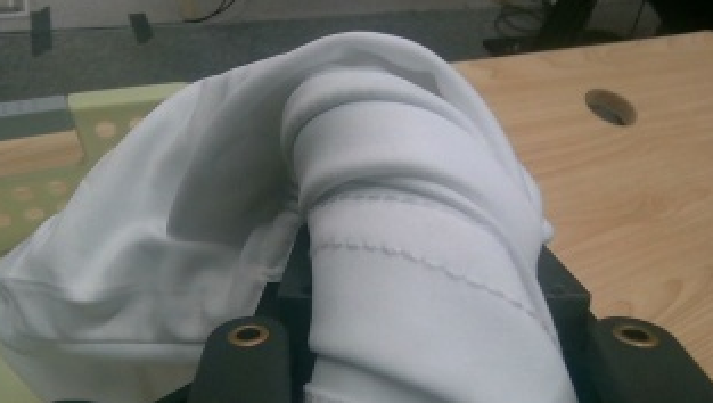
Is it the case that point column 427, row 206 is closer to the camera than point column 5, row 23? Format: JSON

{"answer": true}

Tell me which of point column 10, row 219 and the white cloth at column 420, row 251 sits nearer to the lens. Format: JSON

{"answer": "white cloth at column 420, row 251"}

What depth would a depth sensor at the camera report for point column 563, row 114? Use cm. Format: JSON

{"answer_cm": 42}

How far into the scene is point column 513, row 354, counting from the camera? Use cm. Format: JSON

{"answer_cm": 7}

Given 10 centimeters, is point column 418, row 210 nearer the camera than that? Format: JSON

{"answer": true}

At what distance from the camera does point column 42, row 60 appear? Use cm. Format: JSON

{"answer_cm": 133}

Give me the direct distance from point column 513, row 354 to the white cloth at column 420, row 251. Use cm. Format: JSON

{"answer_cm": 2}

